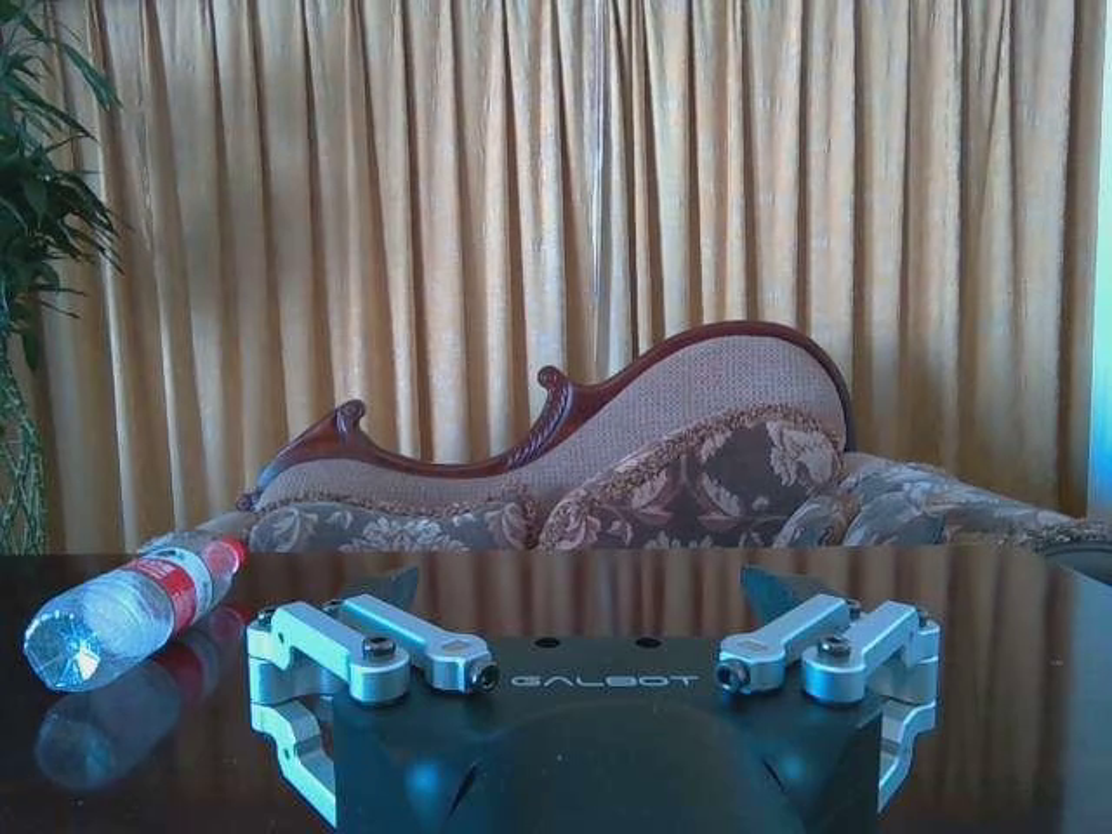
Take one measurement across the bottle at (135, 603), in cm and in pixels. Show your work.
Actual span ≈ 6.0 cm
Edge pixels: (117, 570), (161, 647)
Span in pixels = √((161 - 117)² + (647 - 570)²) = 89 px
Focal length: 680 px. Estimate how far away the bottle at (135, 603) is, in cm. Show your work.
Distance = focal length · actual span / span in pixels = 680 · 6.0 / 89 = 45.8 cm
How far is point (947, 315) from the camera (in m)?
2.309
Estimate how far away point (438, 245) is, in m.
2.367
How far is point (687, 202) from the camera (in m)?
2.352
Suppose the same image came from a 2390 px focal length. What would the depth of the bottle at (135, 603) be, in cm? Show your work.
Distance = focal length · actual span / span in pixels = 2390 · 6.0 / 89 = 161.1 cm
